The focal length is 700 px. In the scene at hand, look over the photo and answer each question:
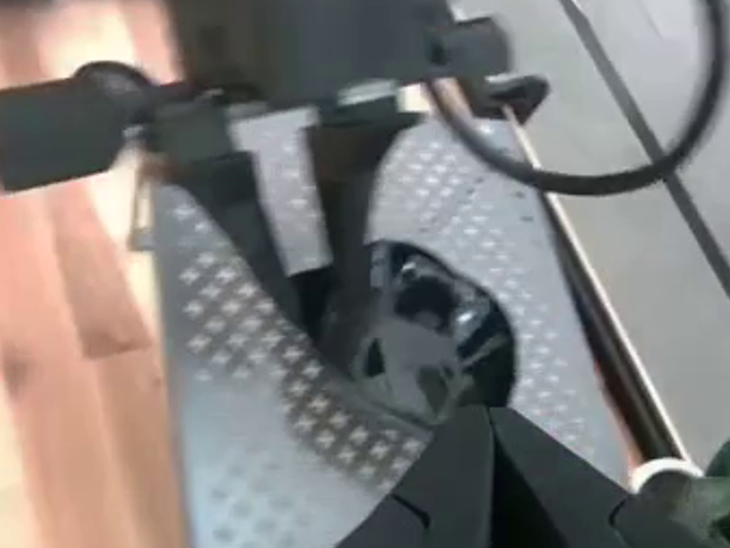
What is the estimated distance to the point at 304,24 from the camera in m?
0.192

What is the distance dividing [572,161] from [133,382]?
1.698m

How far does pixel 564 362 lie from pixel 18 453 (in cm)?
29.6

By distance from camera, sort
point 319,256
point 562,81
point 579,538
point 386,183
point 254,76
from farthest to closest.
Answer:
point 562,81
point 386,183
point 319,256
point 254,76
point 579,538

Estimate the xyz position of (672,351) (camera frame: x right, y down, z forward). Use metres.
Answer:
(0.759, 0.192, 1.678)

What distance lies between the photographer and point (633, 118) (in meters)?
2.119

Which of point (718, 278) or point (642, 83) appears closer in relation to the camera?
point (718, 278)

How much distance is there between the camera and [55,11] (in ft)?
1.745

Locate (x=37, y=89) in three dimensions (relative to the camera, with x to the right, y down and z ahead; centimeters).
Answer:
(-9.2, -5.2, 21.0)

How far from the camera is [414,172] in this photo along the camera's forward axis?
0.394 metres

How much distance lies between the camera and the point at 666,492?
1.422 feet

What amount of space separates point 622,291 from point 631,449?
4.229 ft

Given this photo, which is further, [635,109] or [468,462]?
[635,109]

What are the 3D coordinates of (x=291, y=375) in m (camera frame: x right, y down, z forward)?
(-0.032, 0.045, 0.313)

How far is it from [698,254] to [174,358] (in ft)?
6.154

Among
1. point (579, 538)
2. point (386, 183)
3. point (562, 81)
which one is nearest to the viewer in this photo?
point (579, 538)

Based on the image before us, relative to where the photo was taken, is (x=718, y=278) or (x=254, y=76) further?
(x=718, y=278)

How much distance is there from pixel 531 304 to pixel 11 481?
29.1 cm

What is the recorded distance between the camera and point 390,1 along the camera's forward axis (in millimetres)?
196

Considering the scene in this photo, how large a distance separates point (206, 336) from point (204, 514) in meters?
0.074

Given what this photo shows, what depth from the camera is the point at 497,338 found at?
0.341m

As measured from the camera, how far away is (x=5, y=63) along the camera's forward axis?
0.498 m

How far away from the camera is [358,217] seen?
273 millimetres
